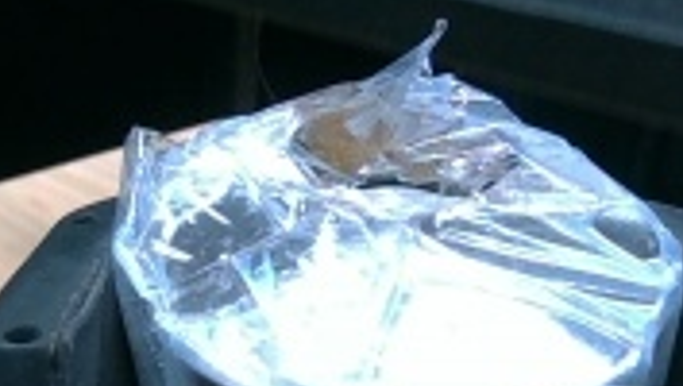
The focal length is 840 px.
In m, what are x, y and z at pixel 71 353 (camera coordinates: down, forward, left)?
(0.013, 0.069, 0.022)

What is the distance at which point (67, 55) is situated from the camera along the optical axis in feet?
4.428

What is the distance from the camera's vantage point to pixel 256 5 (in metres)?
0.206

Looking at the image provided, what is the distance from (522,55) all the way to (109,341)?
11.2 cm

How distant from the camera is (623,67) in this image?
6.11 inches

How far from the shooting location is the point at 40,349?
2.59 inches

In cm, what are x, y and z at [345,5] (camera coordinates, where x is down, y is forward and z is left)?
(-4.2, 19.0, -0.1)

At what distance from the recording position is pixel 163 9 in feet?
4.878

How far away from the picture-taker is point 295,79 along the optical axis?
65.65 inches

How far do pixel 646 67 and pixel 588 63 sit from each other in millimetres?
11

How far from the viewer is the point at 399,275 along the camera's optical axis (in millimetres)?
65

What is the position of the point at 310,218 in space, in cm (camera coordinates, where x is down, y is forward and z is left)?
(0.2, 6.9, 0.3)

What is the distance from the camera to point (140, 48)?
147.4 centimetres

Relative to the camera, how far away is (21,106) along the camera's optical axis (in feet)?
4.286

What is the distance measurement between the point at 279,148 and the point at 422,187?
0.045 feet
